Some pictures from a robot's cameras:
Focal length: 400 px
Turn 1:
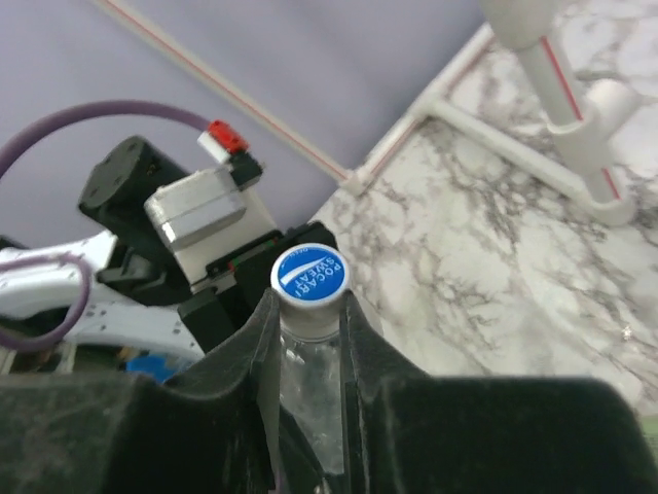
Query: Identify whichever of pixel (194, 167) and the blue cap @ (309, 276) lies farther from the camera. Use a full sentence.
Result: Between pixel (194, 167) and the blue cap @ (309, 276), the more distant from the lens is pixel (194, 167).
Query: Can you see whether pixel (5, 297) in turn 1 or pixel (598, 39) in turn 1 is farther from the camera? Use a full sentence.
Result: Comparing pixel (5, 297) in turn 1 with pixel (598, 39) in turn 1, the object at greater depth is pixel (598, 39) in turn 1.
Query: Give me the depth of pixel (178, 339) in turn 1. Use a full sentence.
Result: Measured from the camera, pixel (178, 339) in turn 1 is 52.4 centimetres away.
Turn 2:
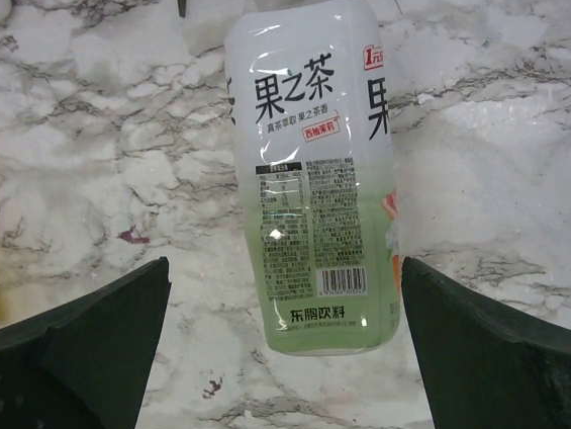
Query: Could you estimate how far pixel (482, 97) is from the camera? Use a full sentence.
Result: Pixel (482, 97) appears at a camera distance of 23.3 centimetres.
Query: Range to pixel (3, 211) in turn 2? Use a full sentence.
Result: As far as I can tell, pixel (3, 211) in turn 2 is 33.7 centimetres from the camera.
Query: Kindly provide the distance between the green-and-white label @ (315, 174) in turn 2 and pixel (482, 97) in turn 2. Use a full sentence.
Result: The distance separating the green-and-white label @ (315, 174) in turn 2 and pixel (482, 97) in turn 2 is roughly 12.4 centimetres.
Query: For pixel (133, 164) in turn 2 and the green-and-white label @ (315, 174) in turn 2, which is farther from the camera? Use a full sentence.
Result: Comparing how far pixel (133, 164) in turn 2 and the green-and-white label @ (315, 174) in turn 2 are from the camera, the farther is pixel (133, 164) in turn 2.
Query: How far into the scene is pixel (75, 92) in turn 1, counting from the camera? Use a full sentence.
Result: Seen from the camera, pixel (75, 92) in turn 1 lies at a depth of 57.7 centimetres.
